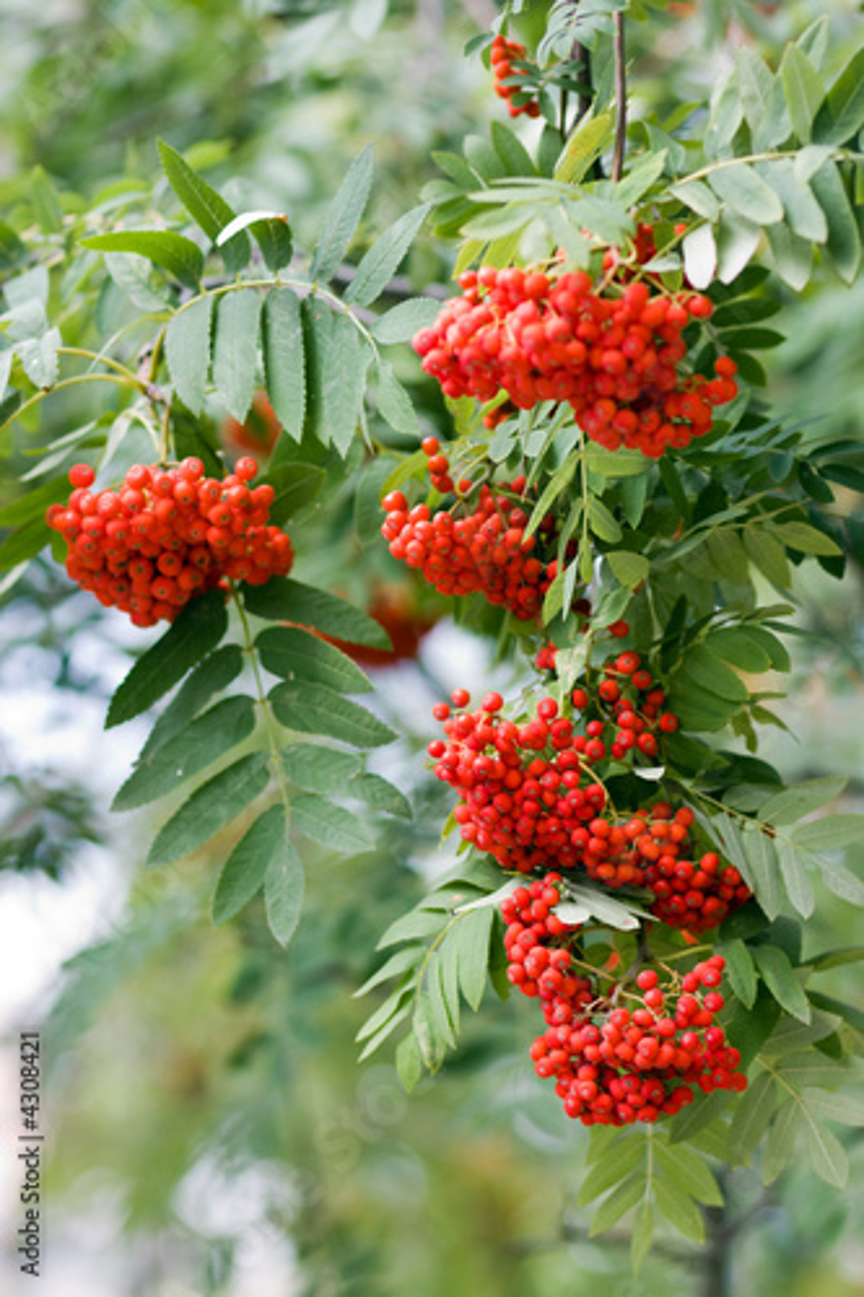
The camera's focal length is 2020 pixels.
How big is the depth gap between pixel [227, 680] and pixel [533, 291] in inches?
roughly 7.7 inches
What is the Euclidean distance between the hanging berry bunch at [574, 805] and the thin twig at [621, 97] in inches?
roughly 8.9 inches
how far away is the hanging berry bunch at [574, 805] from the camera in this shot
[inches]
roughly 25.4 inches
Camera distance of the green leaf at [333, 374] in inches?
roughly 29.0 inches
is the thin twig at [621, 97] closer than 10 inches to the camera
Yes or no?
no
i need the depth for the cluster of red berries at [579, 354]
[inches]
roughly 22.9 inches
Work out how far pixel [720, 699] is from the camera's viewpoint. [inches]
roughly 26.4 inches
